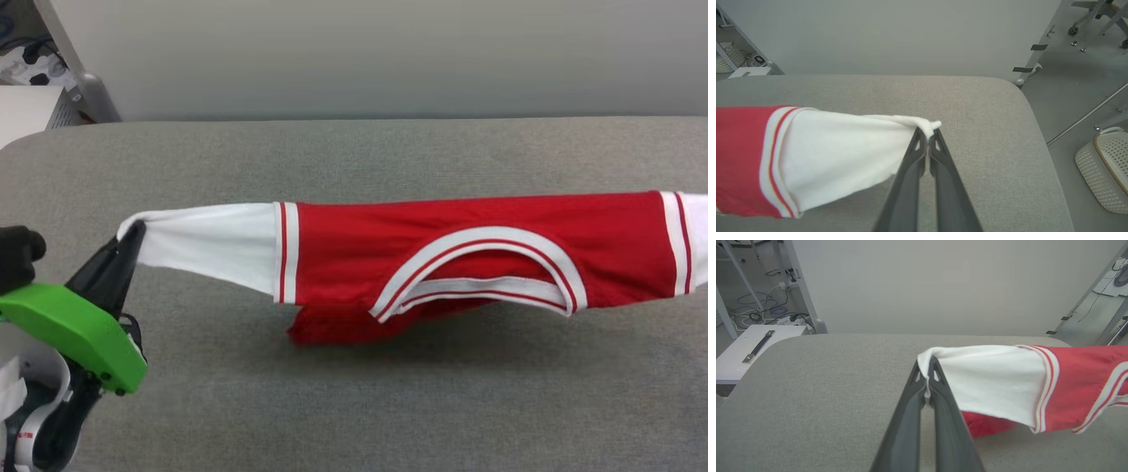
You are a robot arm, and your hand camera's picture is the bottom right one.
### Is the garment located at [996, 382] less than 200 millimetres from the camera? Answer yes or no.
Yes.

### What is the distance between the camera and point [981, 296]? Roughly is fine. Don't use digits.
Six hundred fifty-two millimetres.

### Give me the range from the camera to point [1052, 445]. Roughly is fine. Don't use digits.
Three hundred ten millimetres.

### Tell me the distance from the viewpoint to point [759, 268]. Roughly is fine. Don't use digits.
One thousand five hundred fifteen millimetres.

### Checking: how far is point [894, 320] from my camera right now? Roughly is fine. Don't use digits.
Seven hundred twelve millimetres.

### how far away is point [817, 326] from the camera in this shot
Roughly is fine. Don't use digits.
Seven hundred eight millimetres.

### How far is point [749, 298] from me, looking through this camera? Roughly is fine. Don't use digits.
One thousand one hundred nineteen millimetres.

### Give me the depth of point [1085, 410]. Roughly is fine. Don't use digits.
One hundred fifty-one millimetres.

